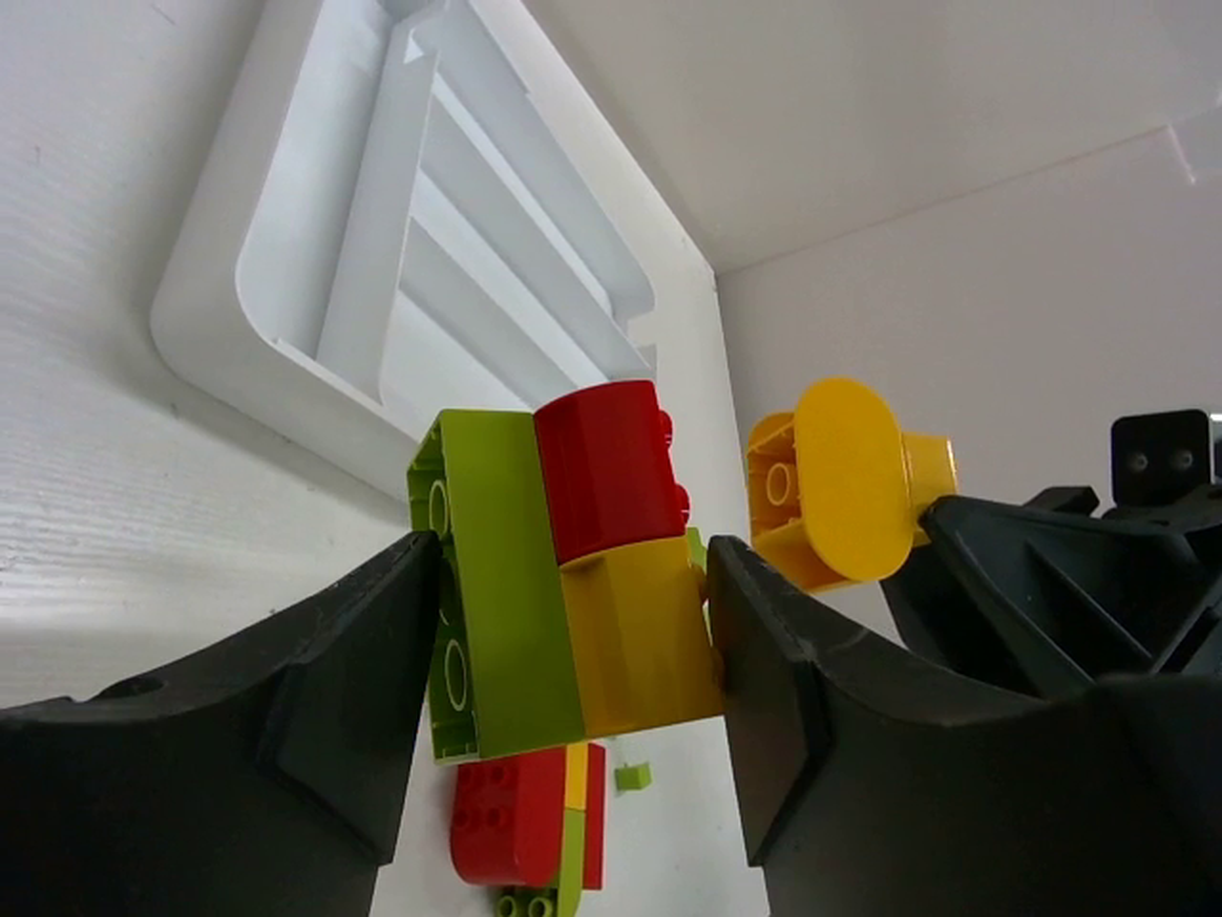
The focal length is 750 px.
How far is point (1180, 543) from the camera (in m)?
0.237
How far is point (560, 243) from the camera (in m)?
0.518
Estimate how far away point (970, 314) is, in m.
0.828
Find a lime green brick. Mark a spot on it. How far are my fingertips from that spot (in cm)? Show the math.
Where the fingertips would meet: pixel (585, 551), depth ≈ 14.9 cm
Lime green brick: pixel (482, 453), depth ≈ 14.1 cm
Ahead = object depth - fingertip depth = 14.1 - 14.9 = -0.8 cm
Right of the fingertips ≈ -1.9 cm
Down from the fingertips ≈ -1.9 cm
Straight-line distance = sqrt(ahead^2 + right^2 + down^2) = sqrt((-0.8)^2 + (-1.9)^2 + (-1.9)^2) = 2.8 cm
